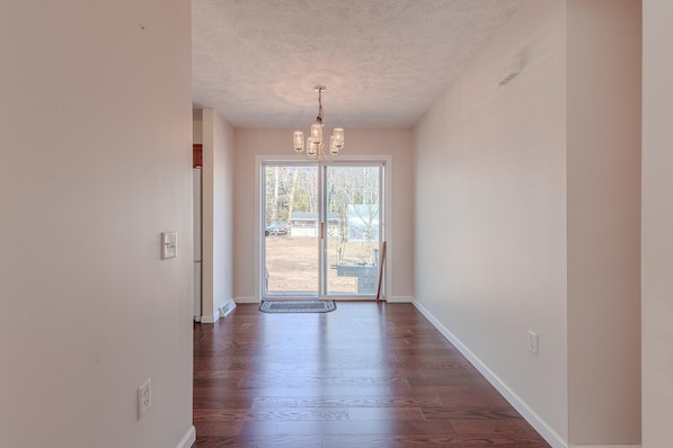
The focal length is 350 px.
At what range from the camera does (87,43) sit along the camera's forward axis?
106cm

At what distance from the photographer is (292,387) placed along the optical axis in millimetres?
2467

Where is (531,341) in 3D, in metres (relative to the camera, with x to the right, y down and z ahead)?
(1.12, 0.68, 2.03)

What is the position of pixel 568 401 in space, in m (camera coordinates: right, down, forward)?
(1.14, 0.87, 1.74)

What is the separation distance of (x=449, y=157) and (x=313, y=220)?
2310 millimetres

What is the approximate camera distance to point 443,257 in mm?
3611

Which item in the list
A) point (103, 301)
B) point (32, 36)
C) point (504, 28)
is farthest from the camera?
point (504, 28)

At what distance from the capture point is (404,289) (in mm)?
5012

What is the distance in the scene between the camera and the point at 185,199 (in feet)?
5.98

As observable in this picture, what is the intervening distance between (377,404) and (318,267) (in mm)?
2987

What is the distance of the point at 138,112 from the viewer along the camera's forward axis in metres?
1.34

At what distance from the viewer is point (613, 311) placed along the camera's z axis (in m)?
1.74

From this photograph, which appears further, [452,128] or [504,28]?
[452,128]

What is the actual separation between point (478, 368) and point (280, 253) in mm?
3159

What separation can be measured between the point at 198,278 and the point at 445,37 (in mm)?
3461

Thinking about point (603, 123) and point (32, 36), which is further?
point (603, 123)

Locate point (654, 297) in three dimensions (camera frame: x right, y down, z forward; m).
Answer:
(0.91, 0.21, 1.01)

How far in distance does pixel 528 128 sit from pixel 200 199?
3370 millimetres

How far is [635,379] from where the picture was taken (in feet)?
5.71

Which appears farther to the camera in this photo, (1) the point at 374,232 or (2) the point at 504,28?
(1) the point at 374,232

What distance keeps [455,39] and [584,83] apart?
1.02m

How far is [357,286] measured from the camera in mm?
5200

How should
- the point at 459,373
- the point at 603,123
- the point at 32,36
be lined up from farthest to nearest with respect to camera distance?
the point at 459,373
the point at 603,123
the point at 32,36
